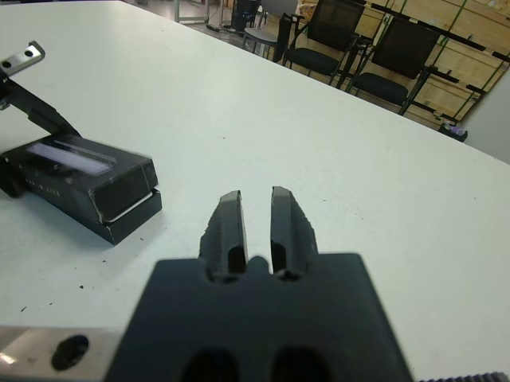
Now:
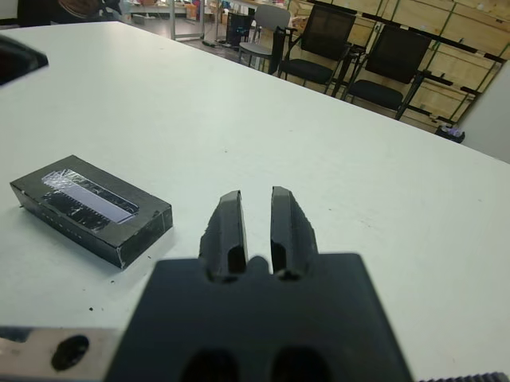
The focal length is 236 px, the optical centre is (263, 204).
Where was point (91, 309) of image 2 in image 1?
[81, 287]
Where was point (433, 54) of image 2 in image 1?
[440, 50]
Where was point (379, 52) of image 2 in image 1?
[387, 45]
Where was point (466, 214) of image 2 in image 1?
[461, 211]
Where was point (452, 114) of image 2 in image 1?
[456, 113]
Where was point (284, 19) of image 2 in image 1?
[291, 6]
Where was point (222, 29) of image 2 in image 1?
[228, 13]
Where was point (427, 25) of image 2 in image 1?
[437, 19]
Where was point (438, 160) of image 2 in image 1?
[437, 157]
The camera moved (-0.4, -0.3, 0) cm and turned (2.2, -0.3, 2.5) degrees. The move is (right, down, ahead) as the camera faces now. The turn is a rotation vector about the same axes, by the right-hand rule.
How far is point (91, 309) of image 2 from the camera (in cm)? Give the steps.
Same point in image 1: (81, 287)
Lens distortion: small
With the camera's turn undone = (81, 287) rotated by (-2.2, 0.3, -2.5) degrees = (84, 305)
Disparity in x = 84 - 91 = -7 px, too small to triangulate
Depth by eye: about 15.1 cm
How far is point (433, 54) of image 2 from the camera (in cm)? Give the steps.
Same point in image 1: (440, 50)
Lens distortion: small
With the camera's turn undone = (440, 50) rotated by (-2.2, 0.3, -2.5) degrees = (431, 55)
Disparity in x = 431 - 433 = -2 px, too small to triangulate
Depth by eye: about 207.2 cm
